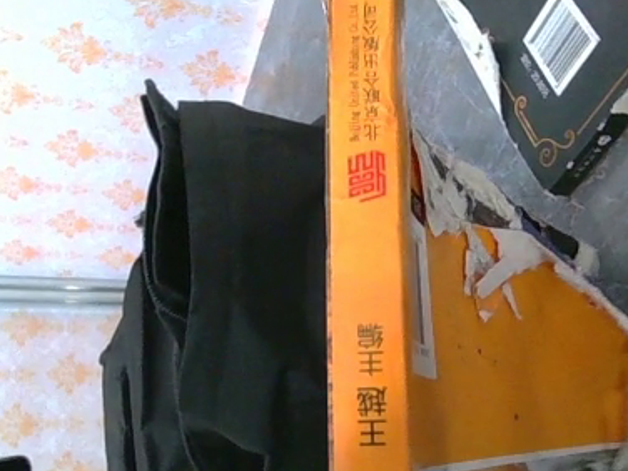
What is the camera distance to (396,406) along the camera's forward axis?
68 millimetres

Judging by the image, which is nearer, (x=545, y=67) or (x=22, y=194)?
(x=545, y=67)

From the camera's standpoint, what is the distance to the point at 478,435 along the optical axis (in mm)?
103

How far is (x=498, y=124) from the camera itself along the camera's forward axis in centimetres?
26.9

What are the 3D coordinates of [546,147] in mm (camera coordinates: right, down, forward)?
(81, -30, 222)

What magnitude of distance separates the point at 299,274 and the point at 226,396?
0.201 feet

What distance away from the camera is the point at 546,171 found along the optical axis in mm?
221

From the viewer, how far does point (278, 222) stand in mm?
294

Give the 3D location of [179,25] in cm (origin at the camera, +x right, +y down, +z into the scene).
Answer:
(-12.3, -19.5, 64.8)

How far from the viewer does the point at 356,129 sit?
0.261ft

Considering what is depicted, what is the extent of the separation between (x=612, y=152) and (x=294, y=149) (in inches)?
6.42

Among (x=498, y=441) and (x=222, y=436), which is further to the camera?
(x=222, y=436)

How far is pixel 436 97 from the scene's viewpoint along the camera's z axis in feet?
1.045

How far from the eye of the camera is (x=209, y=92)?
0.716 meters

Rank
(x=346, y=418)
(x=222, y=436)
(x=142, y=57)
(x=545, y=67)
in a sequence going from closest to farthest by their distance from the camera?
1. (x=346, y=418)
2. (x=545, y=67)
3. (x=222, y=436)
4. (x=142, y=57)

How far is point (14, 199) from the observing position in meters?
0.824

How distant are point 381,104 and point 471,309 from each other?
0.044 metres

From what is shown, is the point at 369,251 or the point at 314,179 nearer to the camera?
the point at 369,251

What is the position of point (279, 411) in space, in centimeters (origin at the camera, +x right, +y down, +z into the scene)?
(-1.5, 7.8, 28.5)

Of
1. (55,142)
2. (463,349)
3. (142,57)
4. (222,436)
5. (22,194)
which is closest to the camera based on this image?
(463,349)

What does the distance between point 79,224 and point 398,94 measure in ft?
2.800

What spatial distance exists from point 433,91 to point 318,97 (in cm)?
17.2

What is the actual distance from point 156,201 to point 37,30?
1.393 feet
